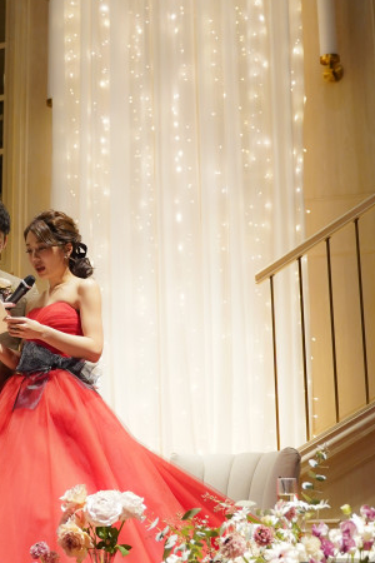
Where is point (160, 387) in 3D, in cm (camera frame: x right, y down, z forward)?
(-14, 54, 459)

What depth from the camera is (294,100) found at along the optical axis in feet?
15.4

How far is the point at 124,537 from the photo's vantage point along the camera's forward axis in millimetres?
2442

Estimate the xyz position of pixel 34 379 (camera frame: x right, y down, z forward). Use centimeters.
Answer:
(-48, 31, 281)

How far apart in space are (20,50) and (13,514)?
13.3 feet

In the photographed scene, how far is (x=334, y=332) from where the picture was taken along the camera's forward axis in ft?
15.4

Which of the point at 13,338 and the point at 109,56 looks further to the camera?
the point at 109,56

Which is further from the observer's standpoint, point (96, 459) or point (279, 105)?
point (279, 105)

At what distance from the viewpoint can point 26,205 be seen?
5572mm

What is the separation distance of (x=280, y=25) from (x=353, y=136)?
77 centimetres

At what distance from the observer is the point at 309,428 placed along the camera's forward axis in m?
4.27

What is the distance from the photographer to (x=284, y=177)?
465 cm

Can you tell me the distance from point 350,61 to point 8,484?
355cm

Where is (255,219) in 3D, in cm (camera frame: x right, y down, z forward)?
(35, -32, 468)

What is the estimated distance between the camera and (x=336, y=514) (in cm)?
393

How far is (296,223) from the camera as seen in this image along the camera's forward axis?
4614 millimetres

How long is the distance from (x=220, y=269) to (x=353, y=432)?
47.1 inches

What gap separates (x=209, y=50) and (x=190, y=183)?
28.9 inches

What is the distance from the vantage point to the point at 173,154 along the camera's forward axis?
15.9 ft

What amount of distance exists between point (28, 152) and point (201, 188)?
144 centimetres

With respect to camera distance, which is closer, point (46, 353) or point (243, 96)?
point (46, 353)

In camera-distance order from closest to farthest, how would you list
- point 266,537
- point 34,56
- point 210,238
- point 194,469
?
1. point 266,537
2. point 194,469
3. point 210,238
4. point 34,56

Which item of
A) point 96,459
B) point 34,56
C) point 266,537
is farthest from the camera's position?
point 34,56
